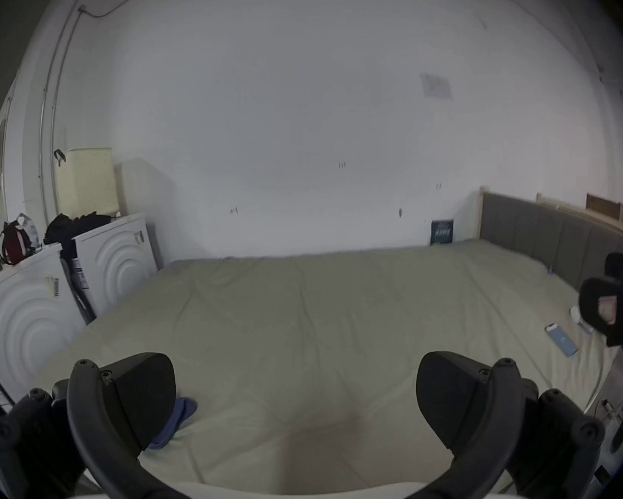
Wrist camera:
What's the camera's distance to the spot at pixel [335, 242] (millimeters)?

About 1257 mm from the camera.

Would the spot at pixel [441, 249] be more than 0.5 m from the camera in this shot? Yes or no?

yes

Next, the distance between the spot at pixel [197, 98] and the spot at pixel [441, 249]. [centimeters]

It comes to 171.9 cm.

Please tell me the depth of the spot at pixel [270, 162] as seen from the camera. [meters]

The depth is 1.123 m.

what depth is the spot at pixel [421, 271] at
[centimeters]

It's roughly 86.9 cm from the lens.

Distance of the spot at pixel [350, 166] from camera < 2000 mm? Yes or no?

yes

